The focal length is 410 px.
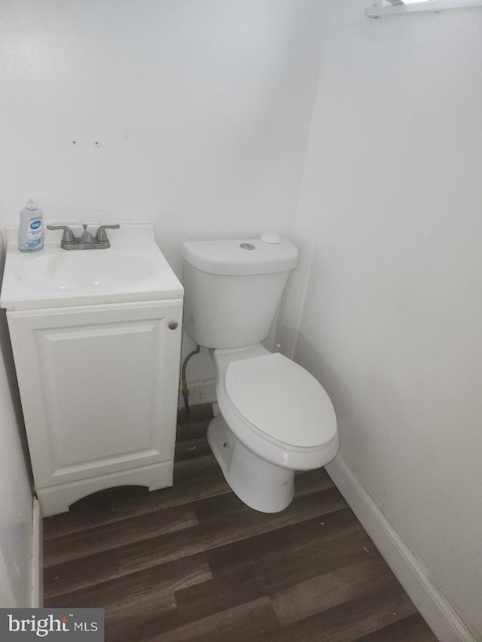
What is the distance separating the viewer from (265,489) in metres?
1.44

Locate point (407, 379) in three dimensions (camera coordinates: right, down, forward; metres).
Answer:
(0.49, 0.17, 1.21)

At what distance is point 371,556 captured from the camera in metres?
1.37

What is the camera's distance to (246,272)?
141 cm

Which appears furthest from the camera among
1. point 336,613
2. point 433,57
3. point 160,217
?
point 160,217

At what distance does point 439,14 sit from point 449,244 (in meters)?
0.56

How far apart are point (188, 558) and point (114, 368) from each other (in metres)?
0.66

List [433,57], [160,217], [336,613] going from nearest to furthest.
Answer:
[433,57] → [336,613] → [160,217]

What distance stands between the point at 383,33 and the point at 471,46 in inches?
12.8

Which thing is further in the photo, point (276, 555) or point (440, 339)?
point (276, 555)

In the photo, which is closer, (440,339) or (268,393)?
(440,339)

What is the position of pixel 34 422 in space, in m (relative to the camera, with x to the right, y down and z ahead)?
(-0.60, 0.29, 1.18)

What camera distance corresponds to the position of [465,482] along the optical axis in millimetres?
1057

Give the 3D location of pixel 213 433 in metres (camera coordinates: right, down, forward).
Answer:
(-0.12, 0.48, 1.74)

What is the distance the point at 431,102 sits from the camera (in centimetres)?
104

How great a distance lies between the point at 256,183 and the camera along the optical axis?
5.14 ft

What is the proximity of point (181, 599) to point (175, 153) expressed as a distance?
4.62 ft

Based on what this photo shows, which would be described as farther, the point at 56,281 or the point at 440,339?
the point at 56,281

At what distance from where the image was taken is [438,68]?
3.32ft

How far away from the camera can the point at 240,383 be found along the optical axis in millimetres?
1375

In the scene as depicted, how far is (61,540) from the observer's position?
1.31 metres

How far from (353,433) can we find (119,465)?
0.83 meters

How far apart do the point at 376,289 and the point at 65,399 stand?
1.00 m
